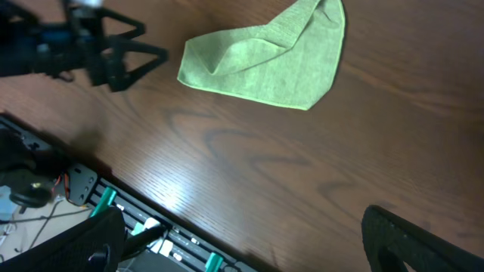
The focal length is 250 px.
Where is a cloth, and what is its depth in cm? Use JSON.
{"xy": [268, 63], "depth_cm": 48.3}
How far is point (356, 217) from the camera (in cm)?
42.4
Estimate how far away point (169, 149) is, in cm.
48.6
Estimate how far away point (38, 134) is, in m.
0.530
